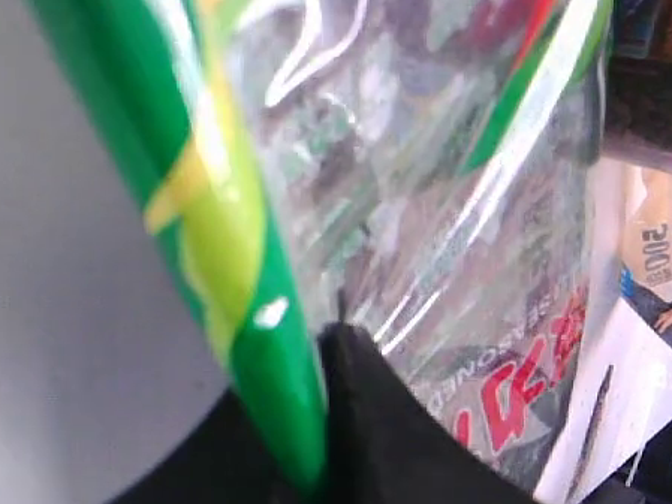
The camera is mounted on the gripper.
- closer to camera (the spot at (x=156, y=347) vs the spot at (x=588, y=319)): spot at (x=156, y=347)
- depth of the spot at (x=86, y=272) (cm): 11.6
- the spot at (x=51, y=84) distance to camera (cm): 10.1
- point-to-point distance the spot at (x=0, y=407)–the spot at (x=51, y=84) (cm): 5.0
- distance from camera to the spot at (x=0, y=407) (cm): 11.2
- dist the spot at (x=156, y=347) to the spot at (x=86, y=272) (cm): 2.4
